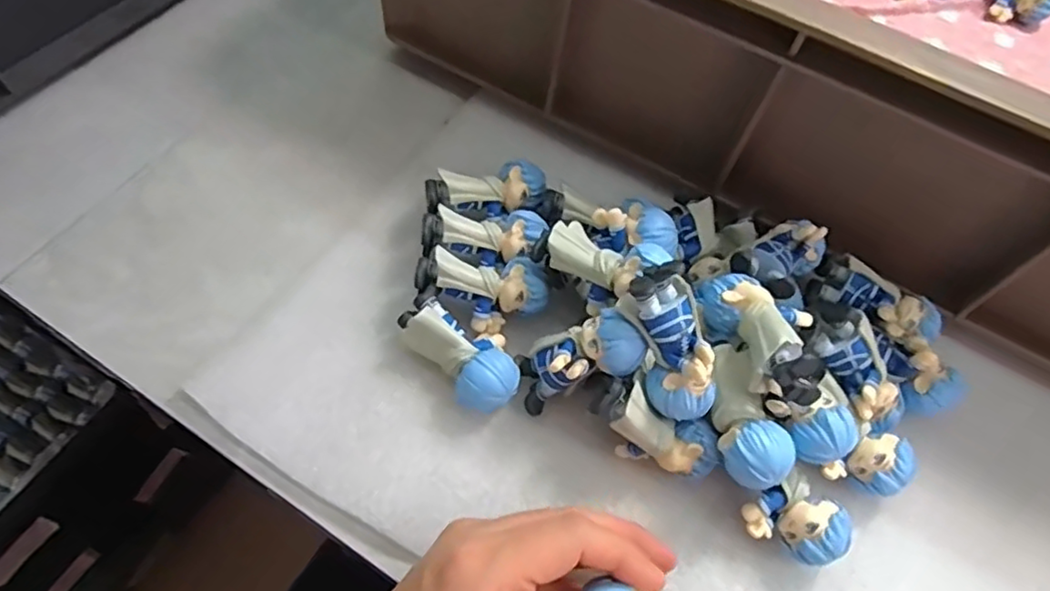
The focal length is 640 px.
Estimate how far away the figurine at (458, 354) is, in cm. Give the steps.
Endpoints: (415, 297), (508, 401)
Actual span ≈ 6.4 cm
Span in pixels = √((508 - 415)² + (401 - 297)²) = 140 px
Depth = focal length × actual span / span in pixels = 640 × 6.4 / 140 = 29.3 cm
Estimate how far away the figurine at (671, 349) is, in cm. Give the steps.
Endpoints: (651, 266), (691, 420)
Actual span ≈ 6.3 cm
Span in pixels = √((691 - 651)² + (420 - 266)²) = 159 px
Depth = focal length × actual span / span in pixels = 640 × 6.3 / 159 = 25.4 cm
